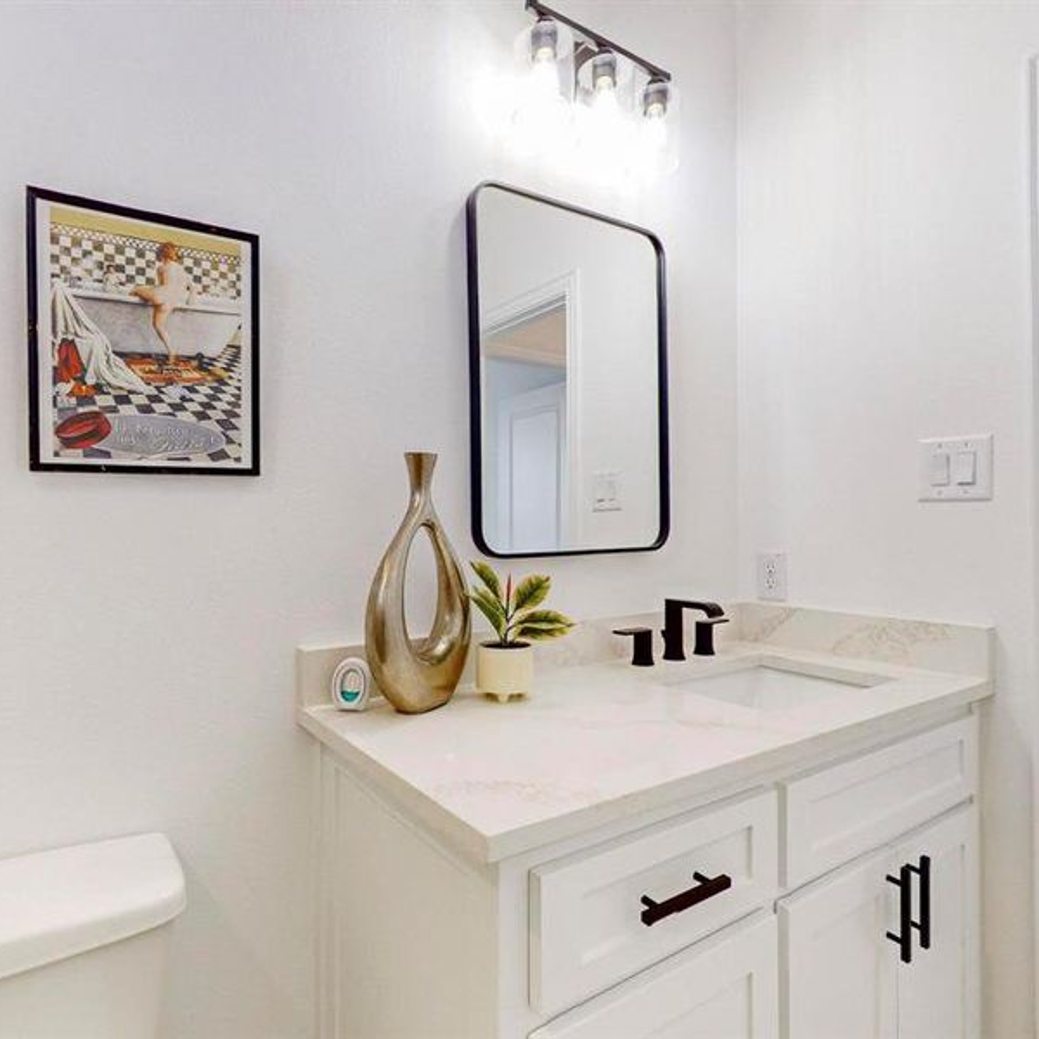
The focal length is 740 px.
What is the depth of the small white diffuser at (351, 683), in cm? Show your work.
Edge pixels: (351, 656), (351, 711)
Physical span ≈ 8.4 cm
Apparent span = 711 - 656 = 55 px
Distance from the camera = focal length * physical span / apparent span = 740 * 8.4 / 55 = 113.0 cm
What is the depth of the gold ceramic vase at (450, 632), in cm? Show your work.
Edge pixels: (418, 451), (418, 714)
Physical span ≈ 40.2 cm
Apparent span = 714 - 451 = 263 px
Distance from the camera = focal length * physical span / apparent span = 740 * 40.2 / 263 = 113.1 cm
